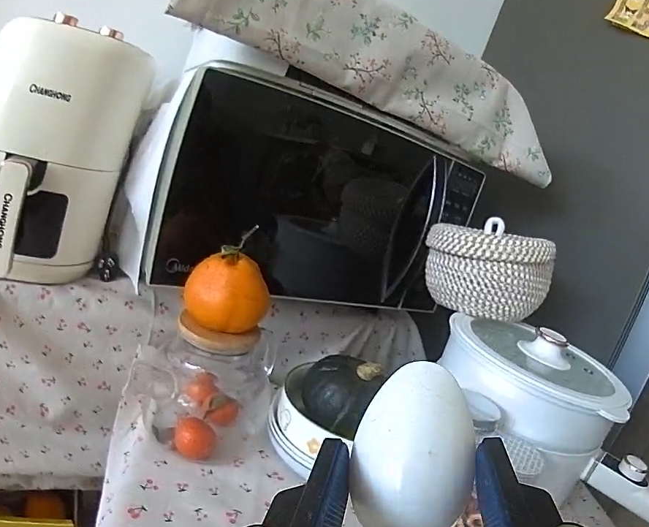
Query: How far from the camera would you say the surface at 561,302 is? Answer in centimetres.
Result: 69.1 cm
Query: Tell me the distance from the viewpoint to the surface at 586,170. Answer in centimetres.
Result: 68.5 cm
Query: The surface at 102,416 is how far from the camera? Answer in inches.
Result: 20.0 in
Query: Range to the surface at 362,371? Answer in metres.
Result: 0.445 m
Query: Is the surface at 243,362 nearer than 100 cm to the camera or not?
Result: Yes
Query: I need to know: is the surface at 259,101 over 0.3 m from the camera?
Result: Yes
